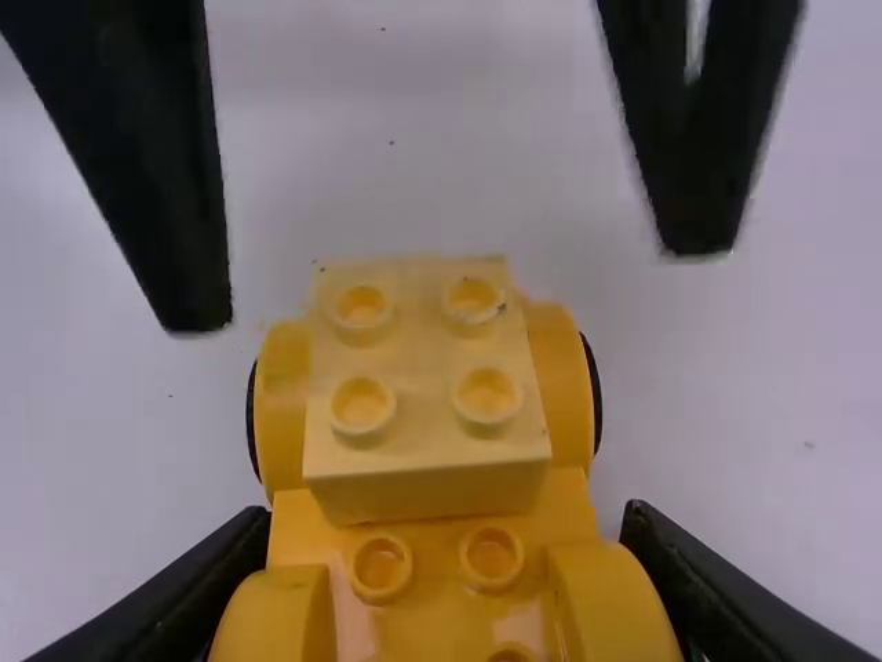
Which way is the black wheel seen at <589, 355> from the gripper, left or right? Should be right.
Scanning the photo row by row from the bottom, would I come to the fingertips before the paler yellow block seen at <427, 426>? Yes.
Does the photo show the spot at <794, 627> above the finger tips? No.
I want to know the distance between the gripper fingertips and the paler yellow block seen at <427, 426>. The gap is 1.2 inches.
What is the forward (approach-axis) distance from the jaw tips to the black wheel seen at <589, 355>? 0.6 inches forward.
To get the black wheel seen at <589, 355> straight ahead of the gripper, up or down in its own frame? You'd move up.
